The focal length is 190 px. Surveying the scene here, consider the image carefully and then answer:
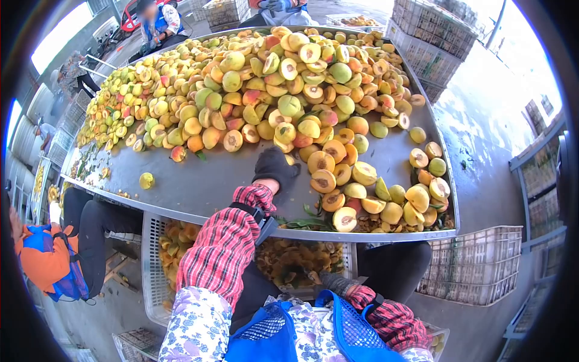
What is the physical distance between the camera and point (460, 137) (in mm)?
1036

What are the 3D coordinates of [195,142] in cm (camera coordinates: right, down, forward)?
(-29.9, -11.4, 53.7)

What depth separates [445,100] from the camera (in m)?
1.191

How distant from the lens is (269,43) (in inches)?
18.60

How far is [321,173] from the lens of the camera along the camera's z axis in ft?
1.484

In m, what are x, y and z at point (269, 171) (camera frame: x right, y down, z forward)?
(-0.042, -0.015, 0.409)

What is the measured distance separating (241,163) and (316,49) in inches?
15.67

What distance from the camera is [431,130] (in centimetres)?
52.4

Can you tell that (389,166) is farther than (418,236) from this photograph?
Yes

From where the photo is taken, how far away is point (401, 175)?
1.630ft

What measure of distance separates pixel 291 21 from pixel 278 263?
1.442 m

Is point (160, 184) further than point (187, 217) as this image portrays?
Yes

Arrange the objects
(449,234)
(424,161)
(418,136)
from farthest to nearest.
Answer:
(418,136) → (424,161) → (449,234)

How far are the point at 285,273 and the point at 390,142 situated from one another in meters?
0.564

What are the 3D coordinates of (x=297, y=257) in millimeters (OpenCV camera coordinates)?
(30, 280, 611)

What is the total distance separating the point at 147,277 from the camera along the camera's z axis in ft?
1.702

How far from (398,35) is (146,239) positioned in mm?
1677

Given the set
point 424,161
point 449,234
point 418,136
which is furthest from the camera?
point 418,136

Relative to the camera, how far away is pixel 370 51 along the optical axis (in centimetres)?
64.8

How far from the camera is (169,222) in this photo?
2.436ft

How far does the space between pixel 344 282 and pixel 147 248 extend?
0.751 metres

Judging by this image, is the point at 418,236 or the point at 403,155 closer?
the point at 418,236

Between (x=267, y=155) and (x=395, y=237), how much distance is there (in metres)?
0.371
